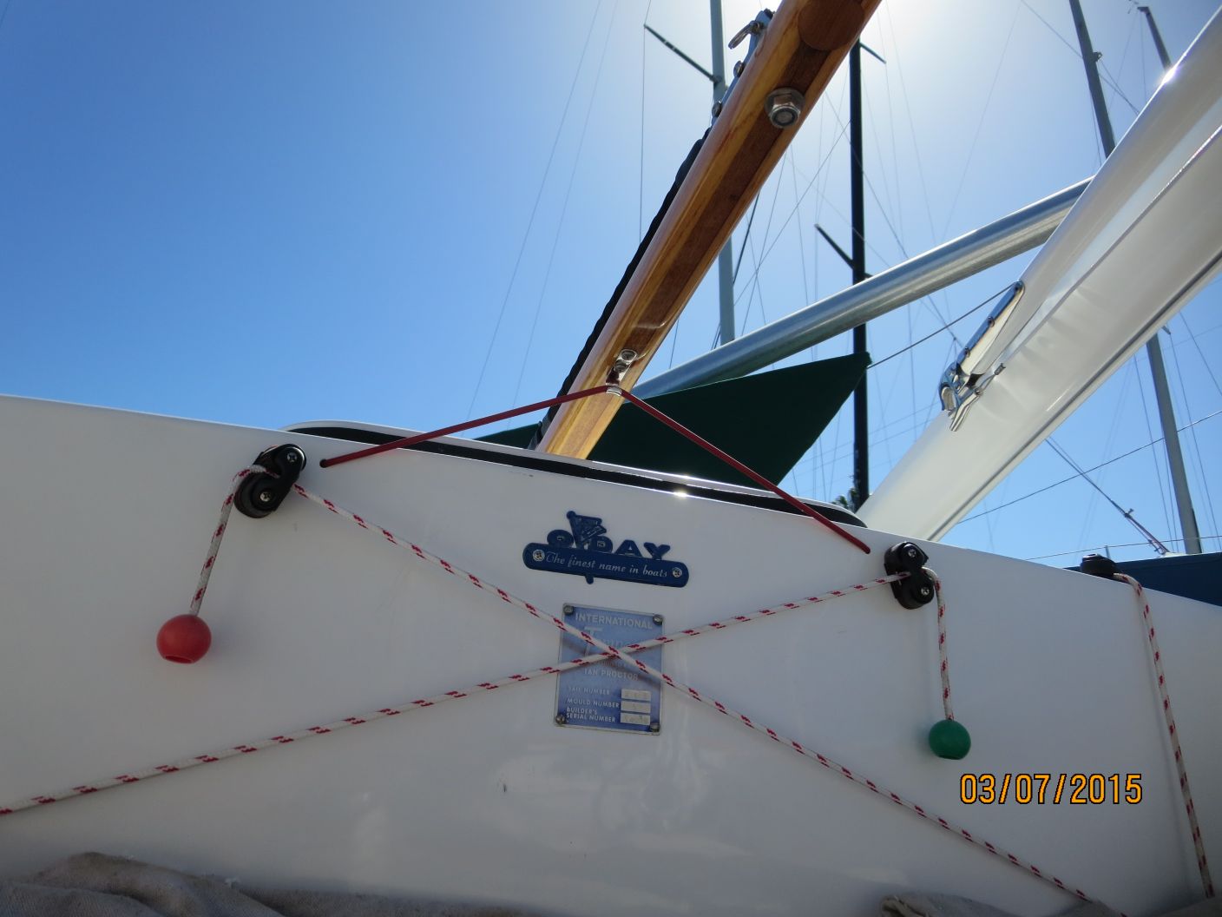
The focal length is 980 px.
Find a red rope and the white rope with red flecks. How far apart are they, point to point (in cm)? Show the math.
Red rope: pixel (632, 400), depth ≈ 67.5 cm
White rope with red flecks: pixel (1172, 733), depth ≈ 68.5 cm
Difference in the image plane ≈ 44.5 cm
Depth difference = 68.5 - 67.5 = 1.0 cm
Distance = √(difference in the image plane² + depth difference²) = √(44.5² + 1.0²) = 44.5 cm
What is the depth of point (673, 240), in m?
0.753
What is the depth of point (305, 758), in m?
0.523
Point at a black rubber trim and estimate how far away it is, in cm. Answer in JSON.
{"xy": [581, 471], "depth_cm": 64.4}
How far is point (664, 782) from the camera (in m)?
0.562
